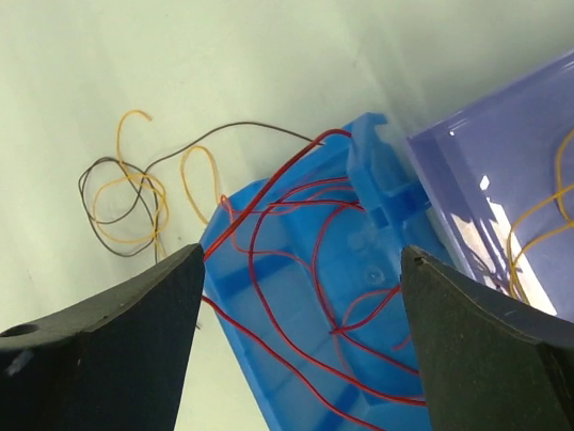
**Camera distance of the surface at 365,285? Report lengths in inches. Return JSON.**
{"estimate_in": 14.2}

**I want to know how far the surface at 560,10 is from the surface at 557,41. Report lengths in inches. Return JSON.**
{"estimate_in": 0.7}

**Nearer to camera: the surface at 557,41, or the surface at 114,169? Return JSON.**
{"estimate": "surface at 557,41"}

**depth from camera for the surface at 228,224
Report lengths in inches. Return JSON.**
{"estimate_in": 13.1}

